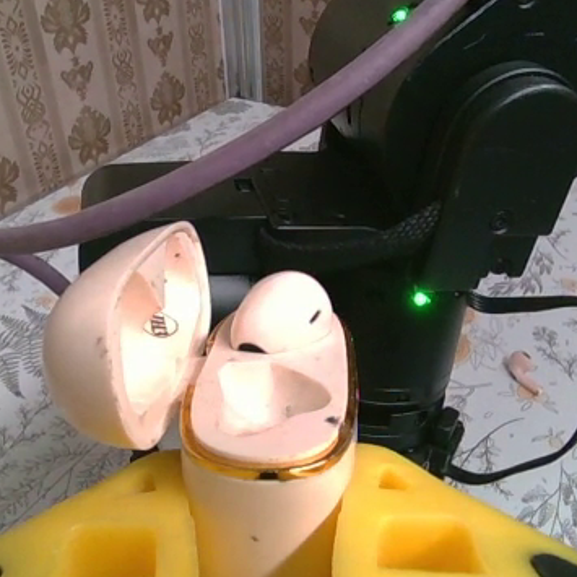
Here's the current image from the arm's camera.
Query: Guess how far the lid near x=147, y=353 is from the lens. Use inches. Just the number.
Result: 3.6
Query: Let me check the distance from the seated earbud near x=285, y=312 to the lid near x=147, y=353. Use inches. Just the number.
Result: 0.8
Query: Grasp planning: width of the seated earbud near x=285, y=312 in inches? Just the number.
Result: 0.6
